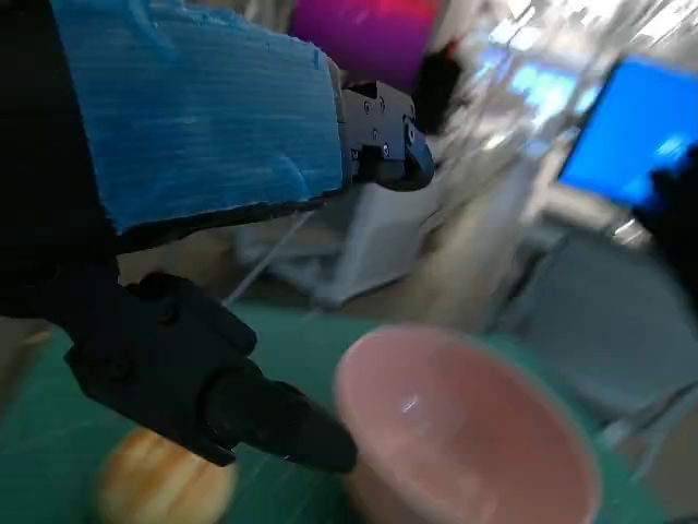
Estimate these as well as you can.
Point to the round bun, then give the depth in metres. x=164, y=480, 0.247 meters
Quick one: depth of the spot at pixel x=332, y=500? Roughly 0.318 meters
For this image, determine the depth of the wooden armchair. I don't see any wooden armchair in this image.
